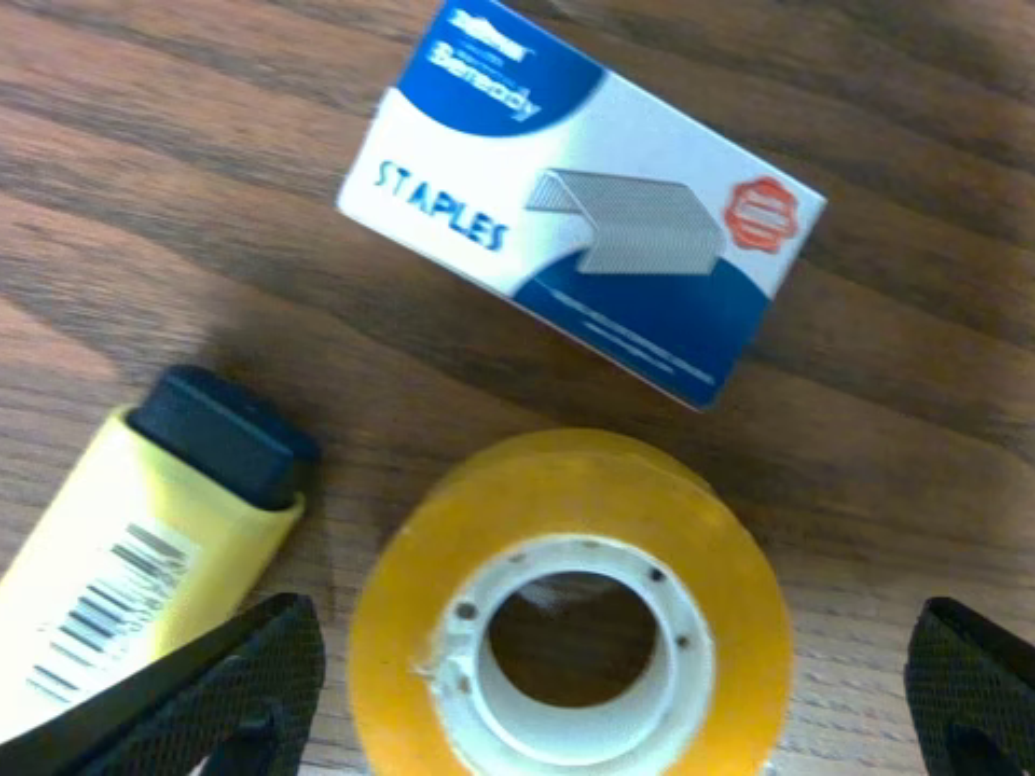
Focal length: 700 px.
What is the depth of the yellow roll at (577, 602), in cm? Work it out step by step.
True size ≈ 5.1 cm
Endpoints: (358, 604), (781, 601)
Size in the image = √((781 - 358)² + (604 - 601)²) = 423 px
Distance = focal length × true size / size in the image = 700 × 5.1 / 423 = 8.4 cm
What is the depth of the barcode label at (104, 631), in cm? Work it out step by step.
True size ≈ 2.7 cm
Endpoints: (54, 701), (178, 532)
Size in the image = √((178 - 54)² + (701 - 532)²) = 210 px
Distance = focal length × true size / size in the image = 700 × 2.7 / 210 = 9.0 cm
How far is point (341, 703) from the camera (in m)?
0.104
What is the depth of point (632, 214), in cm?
8.3
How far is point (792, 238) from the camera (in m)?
0.085
